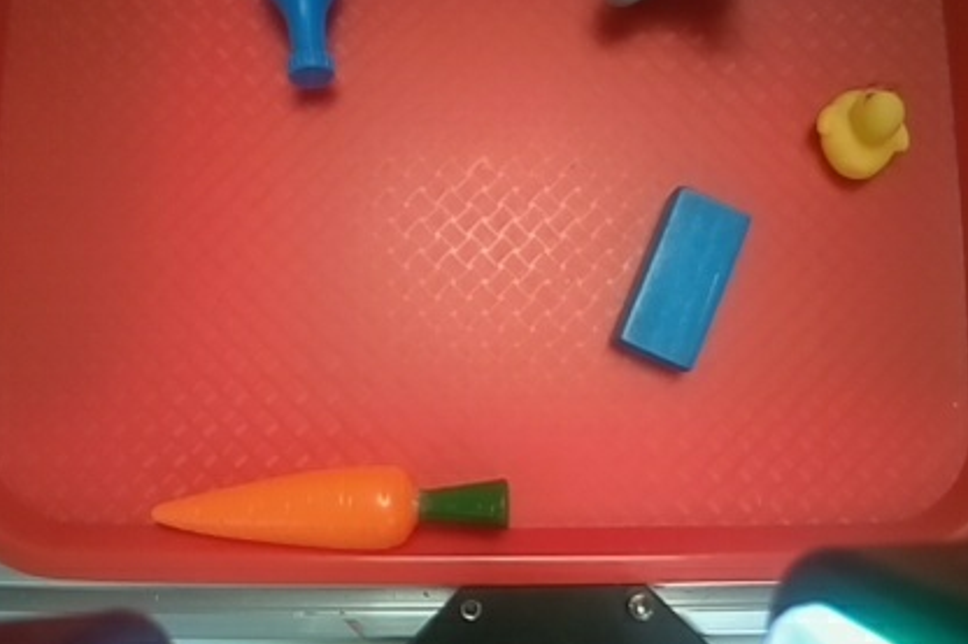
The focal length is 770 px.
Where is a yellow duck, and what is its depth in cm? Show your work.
Location: (864, 131)
Edges: (863, 91), (863, 177)
Size in the image = 177 − 91 = 86 px
True size ≈ 3.2 cm
Distance from the camera = focal length × true size / size in the image = 770 × 3.2 / 86 = 28.7 cm
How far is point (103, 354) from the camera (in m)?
0.284
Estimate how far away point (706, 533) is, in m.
0.280
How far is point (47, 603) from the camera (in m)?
0.287
